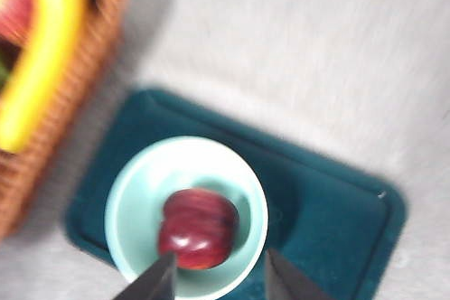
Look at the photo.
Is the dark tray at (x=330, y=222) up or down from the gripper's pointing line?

down

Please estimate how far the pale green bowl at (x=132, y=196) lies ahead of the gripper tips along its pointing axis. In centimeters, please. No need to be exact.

19

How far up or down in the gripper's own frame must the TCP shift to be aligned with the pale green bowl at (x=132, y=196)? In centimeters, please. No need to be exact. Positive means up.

-7

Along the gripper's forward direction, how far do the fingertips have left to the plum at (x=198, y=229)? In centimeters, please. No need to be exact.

16

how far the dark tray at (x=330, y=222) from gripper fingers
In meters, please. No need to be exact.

0.23

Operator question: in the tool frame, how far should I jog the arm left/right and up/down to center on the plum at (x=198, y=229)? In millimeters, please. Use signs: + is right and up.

(-16, -79)

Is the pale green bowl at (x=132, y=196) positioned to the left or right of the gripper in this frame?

left

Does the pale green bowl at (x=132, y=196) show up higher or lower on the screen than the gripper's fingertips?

higher

